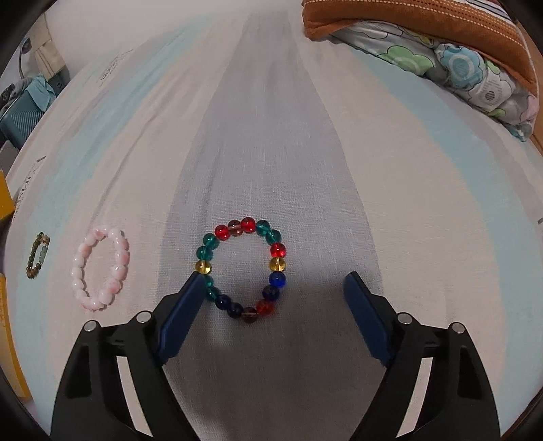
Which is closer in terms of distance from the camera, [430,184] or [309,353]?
[309,353]

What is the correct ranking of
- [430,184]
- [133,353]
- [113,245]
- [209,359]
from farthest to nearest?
[430,184], [113,245], [209,359], [133,353]

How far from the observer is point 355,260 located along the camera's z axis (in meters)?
0.130

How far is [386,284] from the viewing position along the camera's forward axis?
121mm

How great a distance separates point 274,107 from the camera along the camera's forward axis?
219 mm

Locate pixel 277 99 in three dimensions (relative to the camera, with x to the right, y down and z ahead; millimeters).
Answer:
(1, -152, 230)

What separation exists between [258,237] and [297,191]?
0.155 feet

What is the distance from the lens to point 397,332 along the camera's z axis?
6.3 centimetres

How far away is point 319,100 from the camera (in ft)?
0.749

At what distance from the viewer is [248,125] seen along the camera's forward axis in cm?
20.2

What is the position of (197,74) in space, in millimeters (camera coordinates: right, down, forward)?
(-145, -269, 294)

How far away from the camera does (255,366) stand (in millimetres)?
100

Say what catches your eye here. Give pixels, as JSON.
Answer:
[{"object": "brown bead bracelet", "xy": [34, 264]}, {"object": "pink bracelet", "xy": [121, 261]}, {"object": "orange cover", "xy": [424, 31]}, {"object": "multicolour glass bead bracelet", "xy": [247, 224]}]

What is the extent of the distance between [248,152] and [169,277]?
124 mm

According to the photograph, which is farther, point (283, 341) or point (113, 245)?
point (113, 245)

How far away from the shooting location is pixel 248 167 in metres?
0.170

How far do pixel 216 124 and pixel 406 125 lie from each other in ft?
0.760

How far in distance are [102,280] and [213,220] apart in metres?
0.108
